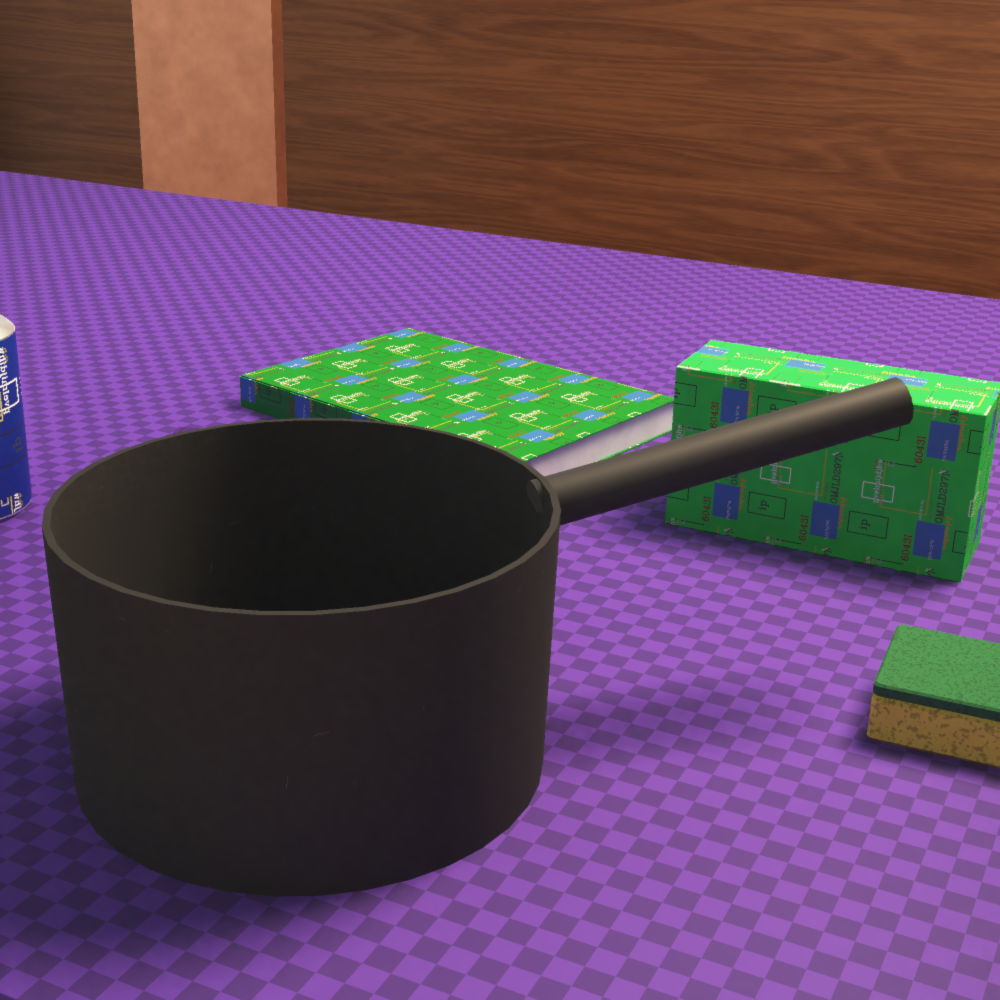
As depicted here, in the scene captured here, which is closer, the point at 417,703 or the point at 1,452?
the point at 417,703

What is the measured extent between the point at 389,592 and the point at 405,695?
0.611ft

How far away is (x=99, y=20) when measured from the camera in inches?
152.65

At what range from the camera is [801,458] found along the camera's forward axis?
2.704 ft

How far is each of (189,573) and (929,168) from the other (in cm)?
270.9

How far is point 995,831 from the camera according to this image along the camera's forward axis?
1.949ft

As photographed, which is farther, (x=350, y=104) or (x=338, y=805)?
(x=350, y=104)

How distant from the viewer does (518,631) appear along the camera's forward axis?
55.3 cm

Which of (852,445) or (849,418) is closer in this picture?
(849,418)

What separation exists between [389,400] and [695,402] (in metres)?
0.24

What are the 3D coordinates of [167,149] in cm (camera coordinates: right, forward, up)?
(-64.2, 290.5, 67.7)

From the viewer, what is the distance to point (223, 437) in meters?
0.67

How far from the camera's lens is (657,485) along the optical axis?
0.63 m

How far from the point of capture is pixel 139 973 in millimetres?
505

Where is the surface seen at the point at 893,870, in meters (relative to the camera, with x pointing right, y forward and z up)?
(0.149, 0.568, -0.140)

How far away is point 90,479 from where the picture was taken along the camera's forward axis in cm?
61.8

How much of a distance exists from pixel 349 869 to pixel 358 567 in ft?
0.63
